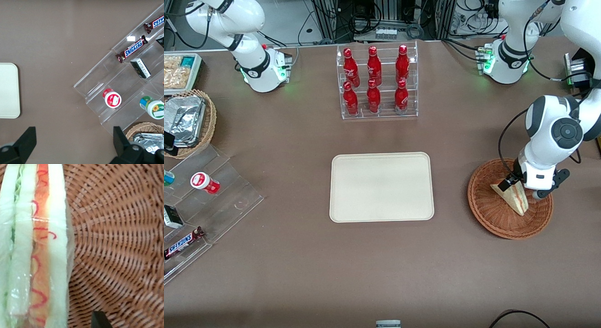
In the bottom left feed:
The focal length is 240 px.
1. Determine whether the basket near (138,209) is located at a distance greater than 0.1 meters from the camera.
Yes
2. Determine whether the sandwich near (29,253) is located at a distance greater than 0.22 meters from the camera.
No
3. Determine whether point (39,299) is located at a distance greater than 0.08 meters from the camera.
Yes
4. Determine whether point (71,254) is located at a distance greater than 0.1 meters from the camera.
Yes
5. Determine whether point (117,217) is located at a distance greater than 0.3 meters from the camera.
No
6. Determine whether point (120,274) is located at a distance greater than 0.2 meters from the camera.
Yes
